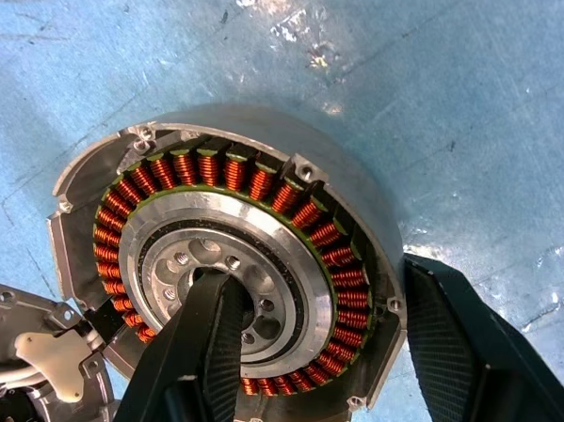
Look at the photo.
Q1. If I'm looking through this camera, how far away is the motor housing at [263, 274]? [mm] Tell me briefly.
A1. Around 96 millimeters.

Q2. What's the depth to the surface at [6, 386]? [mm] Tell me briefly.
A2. About 101 millimeters from the camera.

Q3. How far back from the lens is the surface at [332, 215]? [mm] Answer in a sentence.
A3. I'd say 85 millimeters.

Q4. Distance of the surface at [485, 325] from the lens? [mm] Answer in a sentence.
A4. The camera is 66 millimeters from the surface at [485, 325].

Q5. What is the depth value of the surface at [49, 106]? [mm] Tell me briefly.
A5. Depth: 125 millimeters.

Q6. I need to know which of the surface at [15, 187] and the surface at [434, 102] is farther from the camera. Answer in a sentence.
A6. The surface at [15, 187] sits farther back.

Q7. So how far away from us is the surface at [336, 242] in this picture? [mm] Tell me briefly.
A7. About 89 millimeters.

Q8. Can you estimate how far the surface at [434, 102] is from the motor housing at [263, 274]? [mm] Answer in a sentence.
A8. My estimate is 64 millimeters.

